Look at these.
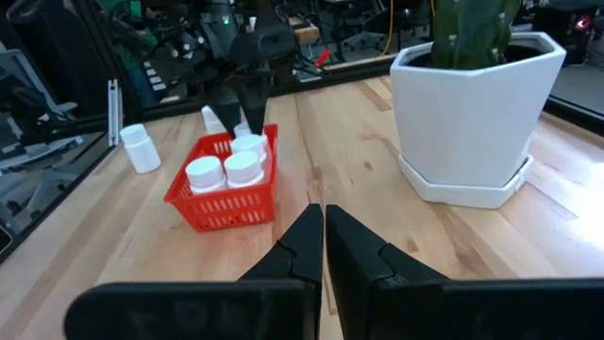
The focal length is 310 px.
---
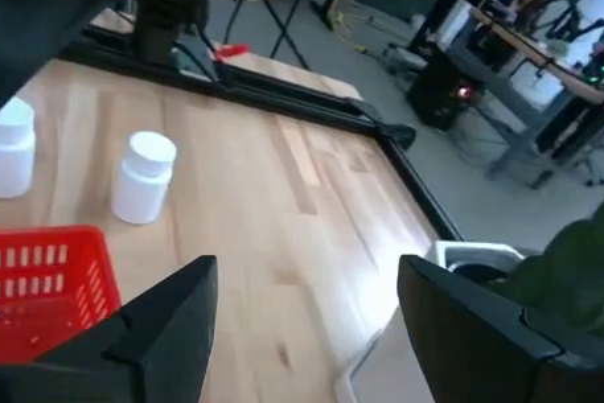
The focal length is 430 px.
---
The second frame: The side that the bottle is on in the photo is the left.
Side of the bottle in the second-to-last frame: left.
